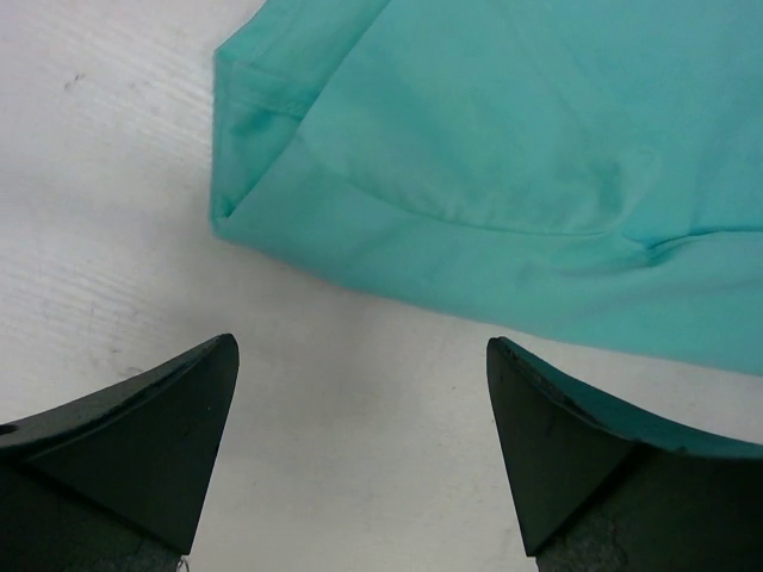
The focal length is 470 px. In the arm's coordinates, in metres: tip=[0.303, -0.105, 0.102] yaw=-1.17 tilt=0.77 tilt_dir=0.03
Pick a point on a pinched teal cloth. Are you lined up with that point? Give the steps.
Pinched teal cloth: pixel (539, 167)
Spot straight below the gripper: (312, 296)
Error right in the picture ≈ 0.123 m
Error up in the picture ≈ 0.065 m
Picture right, in the arm's axes = (cos(yaw), sin(yaw)) = (cos(-1.17), sin(-1.17)) = (0.390, -0.921)
Picture up, in the arm's axes = (-sin(yaw), cos(yaw)) = (0.921, 0.390)
Move = error right · picture right + error up · picture up = 0.123 · (0.390, -0.921) + 0.065 · (0.921, 0.390) = (0.108, -0.088) m
New position = tip + move = (0.303, -0.105) + (0.108, -0.088) = (0.411, -0.193) m
Distance to move = √(0.108² + (-0.088)²) = 0.139 m
Lined up (within 0.02 m)? 0.139 ≥ 0.02, so no
